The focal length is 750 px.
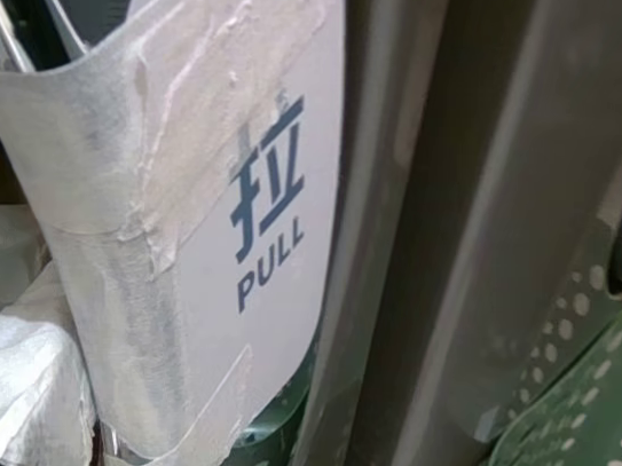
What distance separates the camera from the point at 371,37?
210mm

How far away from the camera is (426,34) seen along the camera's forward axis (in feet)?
0.716

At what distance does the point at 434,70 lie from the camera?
232mm

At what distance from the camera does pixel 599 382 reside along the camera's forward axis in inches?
21.63

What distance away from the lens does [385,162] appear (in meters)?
0.239

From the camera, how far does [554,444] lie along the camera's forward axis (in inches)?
22.44

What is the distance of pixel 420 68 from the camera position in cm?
22.4

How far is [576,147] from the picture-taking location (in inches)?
11.25

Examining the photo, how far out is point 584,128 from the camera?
280 mm
